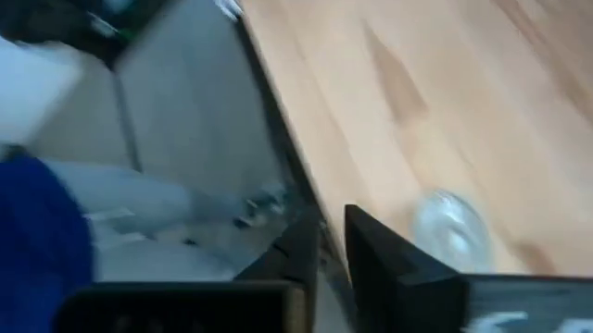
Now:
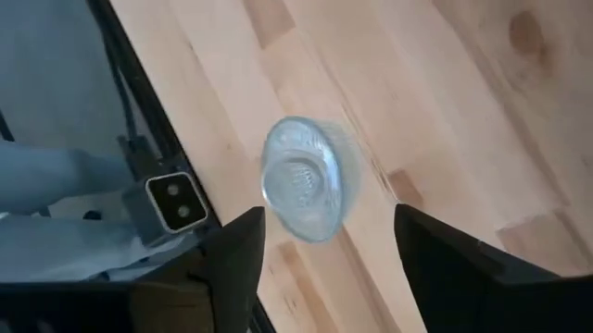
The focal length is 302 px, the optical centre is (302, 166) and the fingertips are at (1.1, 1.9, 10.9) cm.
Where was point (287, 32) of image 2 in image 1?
[420, 117]
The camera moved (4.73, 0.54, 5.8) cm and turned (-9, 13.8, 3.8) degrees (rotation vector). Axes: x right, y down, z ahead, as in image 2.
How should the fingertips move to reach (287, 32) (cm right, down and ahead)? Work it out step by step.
In image 1: (420, 117)
Lens distortion: small
Corrected for the turn = (420, 117) rotated by (9, -13.8, -3.8) degrees = (340, 66)
Parallax in x = 340 - 287 = 53 px
Pixels from centre = 340 - 302 = 38 px
Depth = (focal length · move right - pixels from centre · move ahead) / parallax = (302 · 4.73 - 38 · 5.8) / 53 = (1428.46 - 220.4) / 53 = 1208.06 / 53 = 22.8 cm
Right of the camera = (x - centre x) · depth / focal length = (287 - 302) · 22.8 / 302 = -1.1 cm
Down from the camera = (y - centre y) · depth / focal length = (32 - 166) · 22.8 / 302 = -10.1 cm
From the fingertips = (right, down, depth) - fingertips = (-1.1, -10.1, 22.8) - (1.1, 1.9, 10.9) = (-2.2, -12.0, 11.9) cm
Would the fingertips close on that exact spot? no
